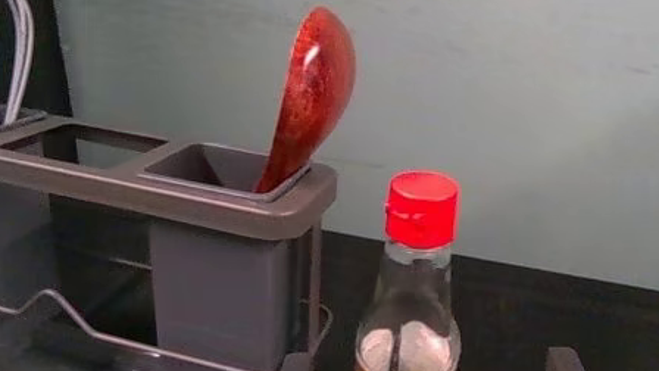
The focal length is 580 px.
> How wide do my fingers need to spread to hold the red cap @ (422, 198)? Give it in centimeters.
The red cap @ (422, 198) is approximately 2.8 cm in width.
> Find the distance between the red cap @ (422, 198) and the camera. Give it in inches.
The red cap @ (422, 198) lies at roughly 8.8 in from the camera.
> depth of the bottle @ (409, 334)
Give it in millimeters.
The range from the camera to the bottle @ (409, 334) is 244 mm.
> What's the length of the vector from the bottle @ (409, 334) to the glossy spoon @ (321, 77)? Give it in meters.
The Euclidean distance from the bottle @ (409, 334) to the glossy spoon @ (321, 77) measures 0.113 m.
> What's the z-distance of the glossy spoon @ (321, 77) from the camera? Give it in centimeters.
The distance between the lens and the glossy spoon @ (321, 77) is 22.1 cm.
